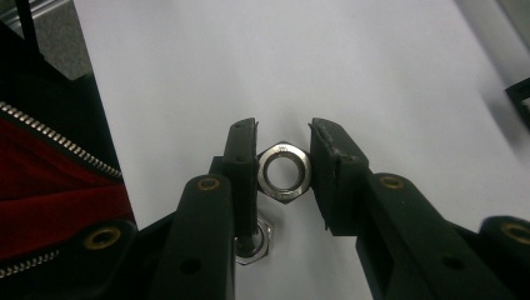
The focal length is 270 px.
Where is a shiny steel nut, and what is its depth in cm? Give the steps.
Position in the image: (281, 150)
Opposite edges: (264, 152), (303, 191)
Size in the image = sqrt((303 - 264)^2 + (191 - 152)^2) = 55 px
Physical size ≈ 1.9 cm
Depth = focal length * physical size / size in the image = 270 * 1.9 / 55 = 9.3 cm
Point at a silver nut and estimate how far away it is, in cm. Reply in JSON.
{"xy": [253, 246], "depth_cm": 11.0}
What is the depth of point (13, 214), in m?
0.12
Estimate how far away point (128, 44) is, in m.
0.15
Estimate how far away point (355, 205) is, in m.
0.07
